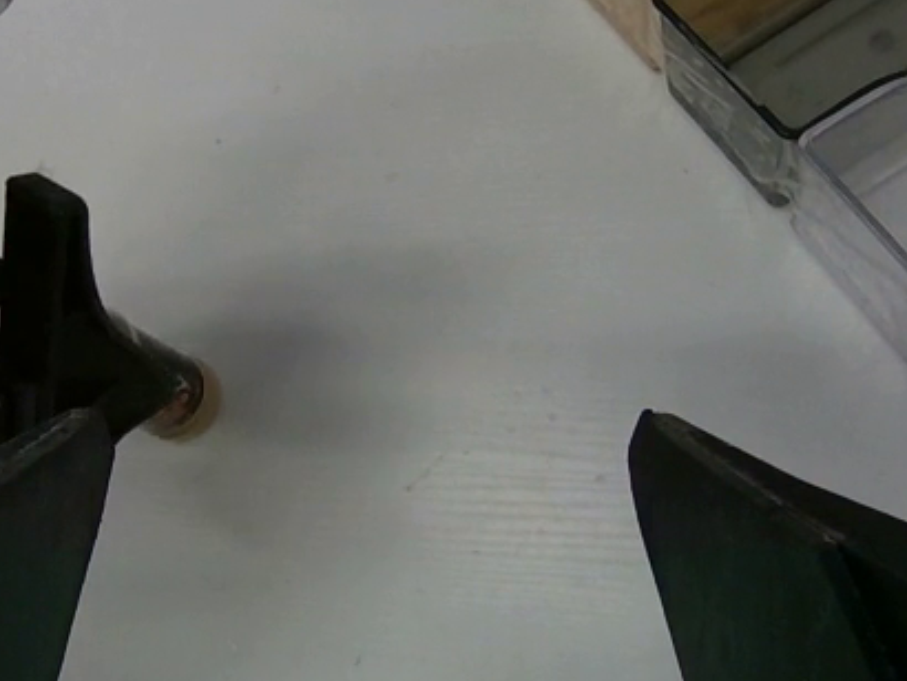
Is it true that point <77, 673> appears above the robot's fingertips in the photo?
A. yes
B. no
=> B
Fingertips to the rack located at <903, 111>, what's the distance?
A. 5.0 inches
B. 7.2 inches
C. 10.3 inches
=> C
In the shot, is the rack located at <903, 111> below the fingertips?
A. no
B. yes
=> A
